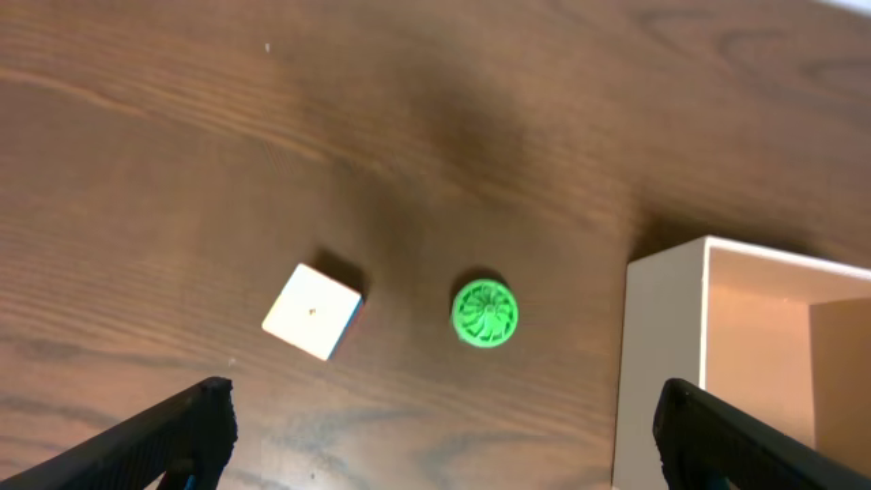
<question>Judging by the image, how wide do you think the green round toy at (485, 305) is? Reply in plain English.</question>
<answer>Just about 51 millimetres.</answer>
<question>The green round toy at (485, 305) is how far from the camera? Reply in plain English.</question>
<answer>About 344 millimetres.</answer>
